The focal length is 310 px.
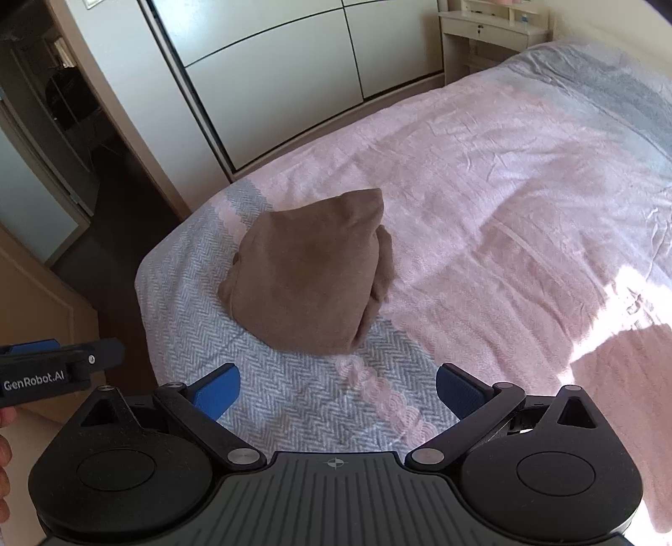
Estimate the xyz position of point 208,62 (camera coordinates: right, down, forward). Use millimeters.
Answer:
(-538, -961, 964)

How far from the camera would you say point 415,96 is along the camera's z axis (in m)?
0.749

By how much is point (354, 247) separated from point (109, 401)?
358 mm

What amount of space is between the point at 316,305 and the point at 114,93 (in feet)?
3.987

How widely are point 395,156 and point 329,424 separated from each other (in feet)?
1.678

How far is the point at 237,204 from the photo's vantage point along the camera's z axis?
597mm

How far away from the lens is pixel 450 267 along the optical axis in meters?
0.444

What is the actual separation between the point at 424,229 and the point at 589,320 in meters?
0.302

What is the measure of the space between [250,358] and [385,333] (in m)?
0.185

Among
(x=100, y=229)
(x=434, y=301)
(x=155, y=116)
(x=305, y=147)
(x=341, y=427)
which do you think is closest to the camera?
(x=341, y=427)

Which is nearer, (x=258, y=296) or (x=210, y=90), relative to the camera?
(x=258, y=296)

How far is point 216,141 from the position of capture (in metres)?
1.262

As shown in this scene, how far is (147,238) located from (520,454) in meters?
1.925

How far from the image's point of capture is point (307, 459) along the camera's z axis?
0.193 feet

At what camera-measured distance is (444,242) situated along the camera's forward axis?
1.534 feet

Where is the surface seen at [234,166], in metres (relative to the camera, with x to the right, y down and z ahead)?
(-0.511, -0.624, 1.397)

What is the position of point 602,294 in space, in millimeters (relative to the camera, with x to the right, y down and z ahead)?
(417, 2, 366)

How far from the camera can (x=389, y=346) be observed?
39.2 centimetres

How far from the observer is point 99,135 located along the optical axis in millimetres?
2411

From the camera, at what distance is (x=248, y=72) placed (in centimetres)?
109.8

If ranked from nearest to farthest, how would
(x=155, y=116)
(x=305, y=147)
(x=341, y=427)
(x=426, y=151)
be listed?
(x=341, y=427) → (x=426, y=151) → (x=305, y=147) → (x=155, y=116)

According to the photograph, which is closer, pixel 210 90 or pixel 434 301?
pixel 434 301

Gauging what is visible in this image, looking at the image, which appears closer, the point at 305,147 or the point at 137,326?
the point at 305,147
